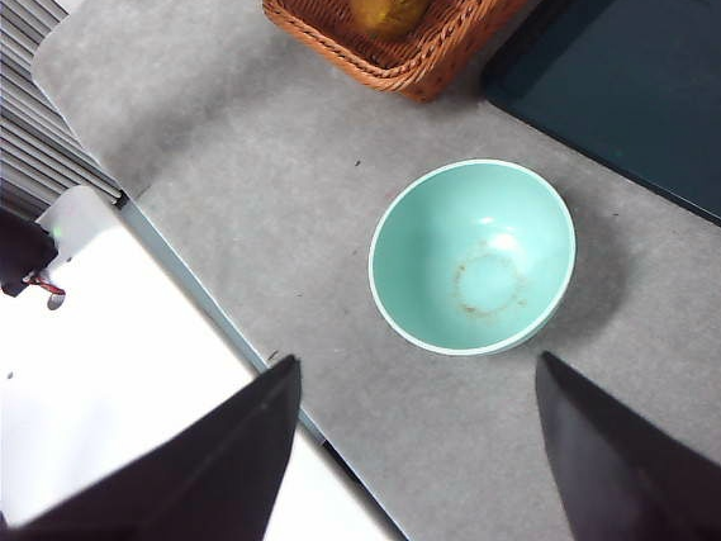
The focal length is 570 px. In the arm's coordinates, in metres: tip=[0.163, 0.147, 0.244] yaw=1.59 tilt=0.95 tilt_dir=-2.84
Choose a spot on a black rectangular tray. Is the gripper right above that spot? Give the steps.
Black rectangular tray: pixel (665, 66)
Spot straight below the gripper: (565, 488)
Offset right in the image: about 0.101 m
Offset up in the image: about 0.260 m
Image right, in the arm's axes = (cos(yaw), sin(yaw)) = (cos(1.59), sin(1.59)) = (-0.019, 1.000)
Image up, in the arm's axes = (-sin(yaw), cos(yaw)) = (-1.000, -0.019)
Move = offset right * image right + offset up * image up = 0.101 * (-0.019, 1.000) + 0.260 * (-1.000, -0.019) = (-0.262, 0.096) m
Goal = tip + move = (0.163, 0.147) + (-0.262, 0.096) = (-0.099, 0.243) m
Distance to move = sqrt((-0.262)^2 + 0.096^2) = 0.279 m
Lined up (within 0.02 m)? 0.279 >= 0.02, so no
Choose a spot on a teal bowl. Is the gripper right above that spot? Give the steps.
Teal bowl: pixel (472, 255)
Spot straight below the gripper: (565, 488)
Offset right in the image: about -0.041 m
Offset up in the image: about 0.143 m
Image right, in the arm's axes = (cos(yaw), sin(yaw)) = (cos(1.59), sin(1.59)) = (-0.019, 1.000)
Image up, in the arm's axes = (-sin(yaw), cos(yaw)) = (-1.000, -0.019)
Move = offset right * image right + offset up * image up = -0.041 * (-0.019, 1.000) + 0.143 * (-1.000, -0.019) = (-0.142, -0.044) m
Goal = tip + move = (0.163, 0.147) + (-0.142, -0.044) = (0.021, 0.103) m
Distance to move = sqrt((-0.142)^2 + (-0.044)^2) = 0.149 m
Lined up (within 0.02 m)? 0.149 >= 0.02, so no
